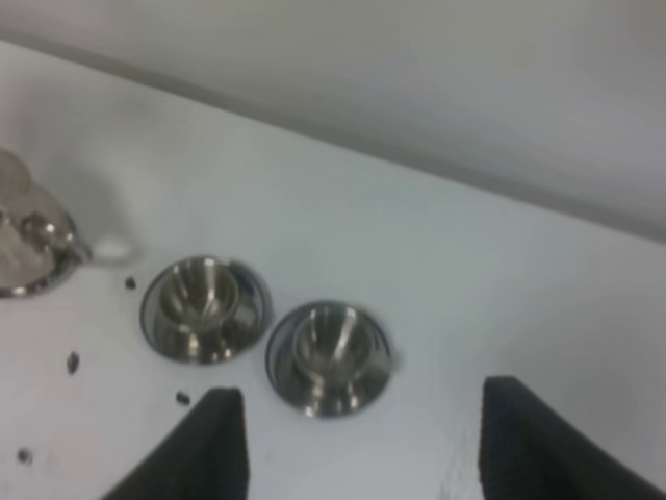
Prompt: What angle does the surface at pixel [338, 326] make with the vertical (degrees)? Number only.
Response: 62

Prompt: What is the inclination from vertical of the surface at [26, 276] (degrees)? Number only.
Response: 18

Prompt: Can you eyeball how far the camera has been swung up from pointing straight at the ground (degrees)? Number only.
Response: 32

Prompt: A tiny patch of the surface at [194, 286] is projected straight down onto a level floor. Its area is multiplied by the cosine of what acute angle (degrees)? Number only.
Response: 30

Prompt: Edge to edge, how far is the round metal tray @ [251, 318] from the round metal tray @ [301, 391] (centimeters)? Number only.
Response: 1

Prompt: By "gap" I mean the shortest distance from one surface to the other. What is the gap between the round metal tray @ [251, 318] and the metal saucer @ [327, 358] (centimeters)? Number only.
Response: 1

